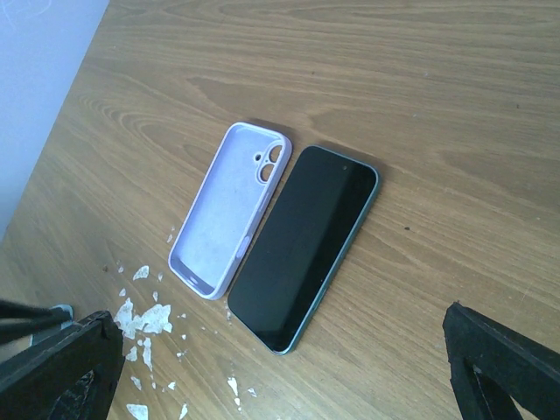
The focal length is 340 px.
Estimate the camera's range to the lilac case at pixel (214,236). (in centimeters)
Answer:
~30.4 cm
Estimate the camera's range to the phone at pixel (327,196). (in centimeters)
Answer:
~24.5 cm
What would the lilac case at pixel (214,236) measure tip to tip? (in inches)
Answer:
~6.0 in
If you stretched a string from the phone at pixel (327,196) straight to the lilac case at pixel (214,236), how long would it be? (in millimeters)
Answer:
~115 mm
